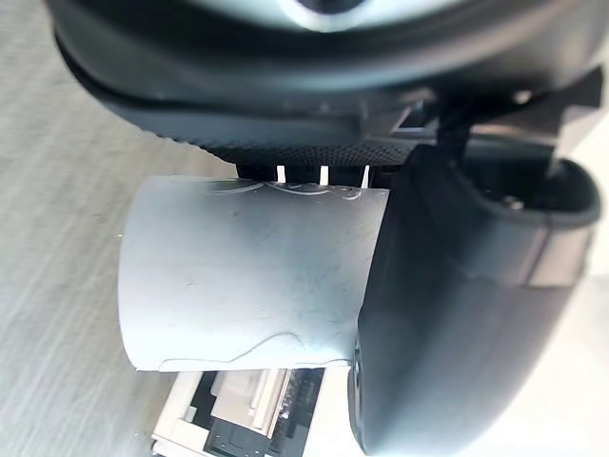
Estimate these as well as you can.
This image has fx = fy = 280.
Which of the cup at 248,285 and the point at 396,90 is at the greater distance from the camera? The cup at 248,285
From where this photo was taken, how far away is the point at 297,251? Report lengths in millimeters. 80 mm
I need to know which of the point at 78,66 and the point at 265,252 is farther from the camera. The point at 265,252
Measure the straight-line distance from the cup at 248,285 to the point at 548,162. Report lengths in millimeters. 68 mm
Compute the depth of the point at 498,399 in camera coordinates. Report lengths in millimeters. 50 mm
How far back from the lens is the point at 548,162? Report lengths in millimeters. 43 mm
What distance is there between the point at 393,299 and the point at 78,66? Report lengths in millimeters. 68 mm
